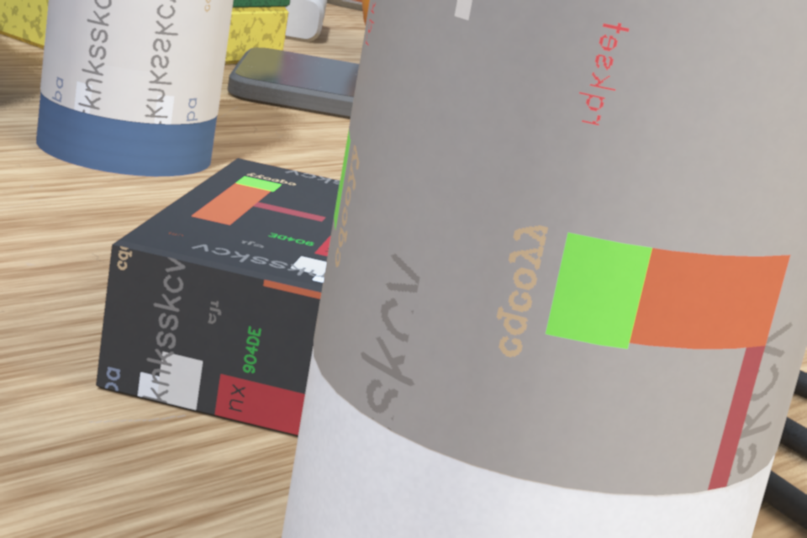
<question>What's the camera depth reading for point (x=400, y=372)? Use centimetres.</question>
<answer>15.4 centimeters.</answer>
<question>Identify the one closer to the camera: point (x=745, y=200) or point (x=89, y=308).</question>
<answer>Point (x=745, y=200).</answer>
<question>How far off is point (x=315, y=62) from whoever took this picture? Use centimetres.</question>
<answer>53.6 centimeters.</answer>
